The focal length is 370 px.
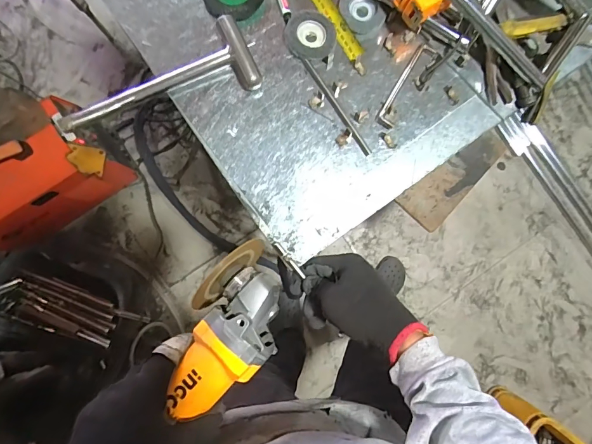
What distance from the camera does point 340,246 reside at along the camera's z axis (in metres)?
1.37

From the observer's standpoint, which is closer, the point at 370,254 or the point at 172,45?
the point at 172,45

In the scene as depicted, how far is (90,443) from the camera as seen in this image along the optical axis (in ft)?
1.06

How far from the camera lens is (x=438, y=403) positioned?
33.1 cm

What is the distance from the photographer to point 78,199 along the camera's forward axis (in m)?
1.20

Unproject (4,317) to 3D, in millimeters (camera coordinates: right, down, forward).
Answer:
(-874, 289, 1182)

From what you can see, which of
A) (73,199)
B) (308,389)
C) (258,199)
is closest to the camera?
(258,199)

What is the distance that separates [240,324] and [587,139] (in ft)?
5.45

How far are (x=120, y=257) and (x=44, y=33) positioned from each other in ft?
2.88

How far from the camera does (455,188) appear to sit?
2.989ft

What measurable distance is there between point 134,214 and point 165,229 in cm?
13.1

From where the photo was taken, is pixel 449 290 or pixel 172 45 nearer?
pixel 172 45

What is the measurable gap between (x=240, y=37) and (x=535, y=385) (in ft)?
5.20

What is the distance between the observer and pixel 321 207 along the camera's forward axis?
477 mm

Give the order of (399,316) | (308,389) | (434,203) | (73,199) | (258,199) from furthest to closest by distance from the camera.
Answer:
(308,389) > (73,199) > (434,203) > (258,199) > (399,316)

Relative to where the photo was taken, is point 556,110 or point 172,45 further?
point 556,110

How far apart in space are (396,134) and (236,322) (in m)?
0.31

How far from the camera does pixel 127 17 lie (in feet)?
1.60

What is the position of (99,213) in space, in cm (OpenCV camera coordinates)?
(-69.0, -3.0, 136.2)

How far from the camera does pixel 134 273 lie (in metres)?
1.38

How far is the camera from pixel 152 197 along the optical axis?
52.21 inches

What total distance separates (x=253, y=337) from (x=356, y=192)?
0.23m

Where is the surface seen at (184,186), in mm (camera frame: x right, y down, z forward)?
(-400, -129, 1374)
